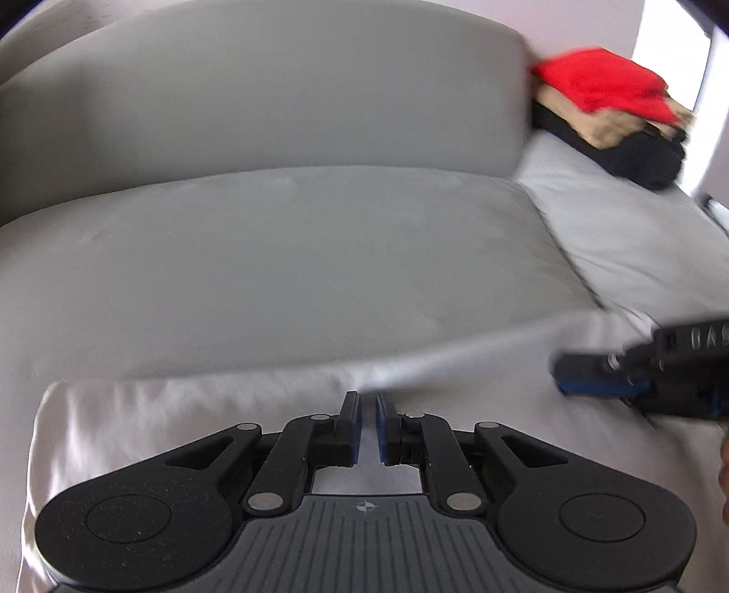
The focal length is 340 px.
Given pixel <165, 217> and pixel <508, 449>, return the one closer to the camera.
Pixel <508, 449>

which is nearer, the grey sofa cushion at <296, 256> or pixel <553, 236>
The grey sofa cushion at <296, 256>

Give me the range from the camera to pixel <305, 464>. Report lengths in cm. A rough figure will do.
8 cm

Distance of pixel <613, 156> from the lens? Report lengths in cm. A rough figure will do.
32 cm

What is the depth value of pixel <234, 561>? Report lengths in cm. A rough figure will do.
4 cm

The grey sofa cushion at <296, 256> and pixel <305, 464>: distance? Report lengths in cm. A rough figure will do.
18 cm

